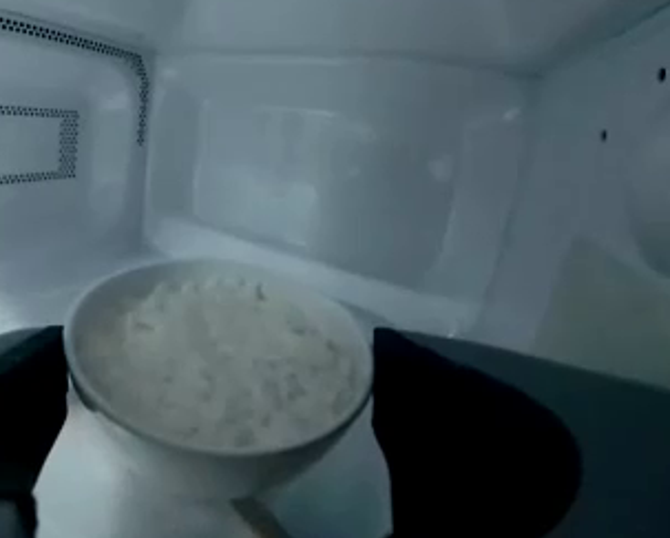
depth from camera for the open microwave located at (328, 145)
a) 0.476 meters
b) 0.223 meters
b)
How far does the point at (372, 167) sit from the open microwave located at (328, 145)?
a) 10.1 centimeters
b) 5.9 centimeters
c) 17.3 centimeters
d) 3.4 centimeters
d)
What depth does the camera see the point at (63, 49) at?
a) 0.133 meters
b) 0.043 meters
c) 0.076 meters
a)
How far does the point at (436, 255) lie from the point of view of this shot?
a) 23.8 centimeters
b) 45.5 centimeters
a)
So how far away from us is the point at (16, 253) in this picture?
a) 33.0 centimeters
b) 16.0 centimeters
b)
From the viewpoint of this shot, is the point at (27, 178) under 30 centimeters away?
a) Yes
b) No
a)
